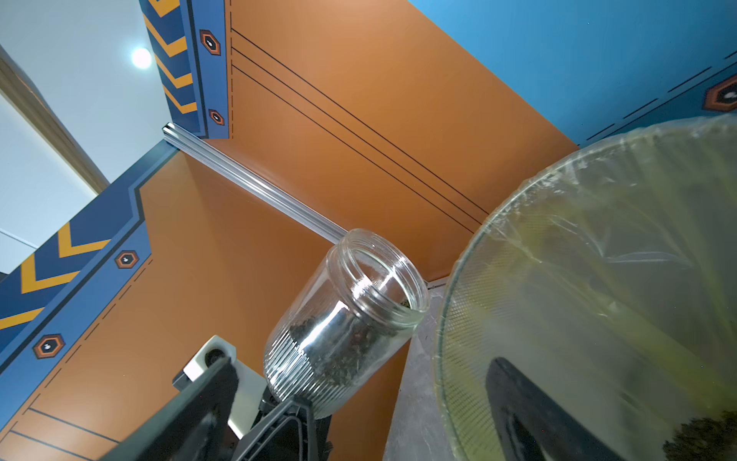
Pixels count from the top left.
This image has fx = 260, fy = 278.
> what is distance of the spot at (243,93) to the camera
[centimetres] Format: JSON
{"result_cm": 57.6}
> Find the depth of the spot at (334,29). [centimetres] Format: JSON
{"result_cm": 40.5}
> What is the distance between the camera and the spot at (280,266), in centimetres? Format: JSON
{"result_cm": 77.5}
